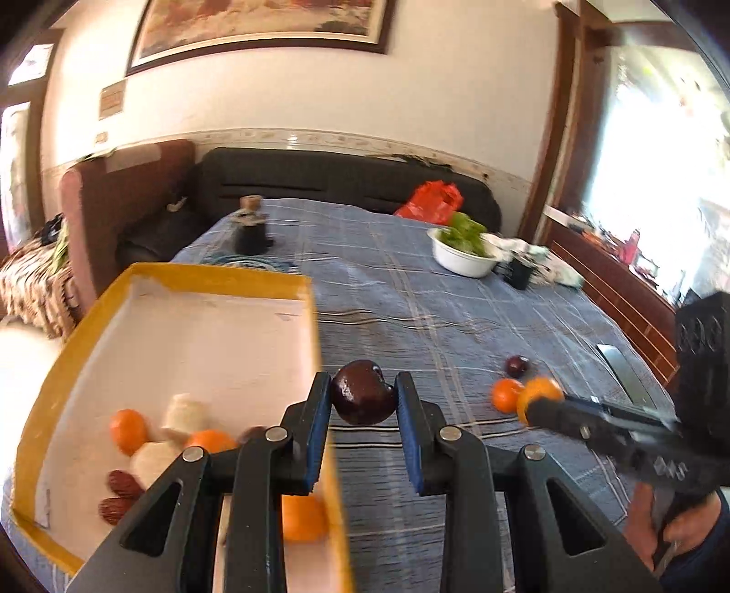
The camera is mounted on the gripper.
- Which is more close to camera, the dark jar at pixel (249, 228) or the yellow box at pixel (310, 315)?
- the yellow box
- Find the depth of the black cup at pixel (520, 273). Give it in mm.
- roughly 502 mm
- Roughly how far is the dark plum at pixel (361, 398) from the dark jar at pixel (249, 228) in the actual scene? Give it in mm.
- roughly 399 mm
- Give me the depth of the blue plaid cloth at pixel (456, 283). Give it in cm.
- roughly 46.8 cm
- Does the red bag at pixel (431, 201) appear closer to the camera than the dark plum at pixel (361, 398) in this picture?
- no
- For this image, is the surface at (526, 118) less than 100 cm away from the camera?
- no
